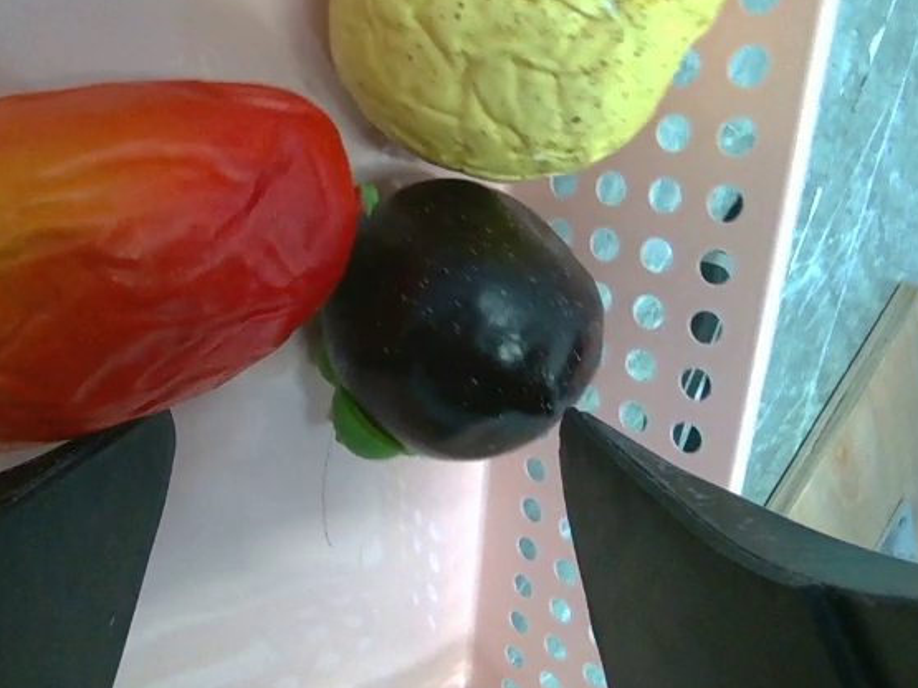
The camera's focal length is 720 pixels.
Which of the dark purple fruit and the yellow lemon sits nearer to my fingertips? the dark purple fruit
what sideways move puts the gripper in line with the red-orange mango? Use mm. left: 46 millimeters
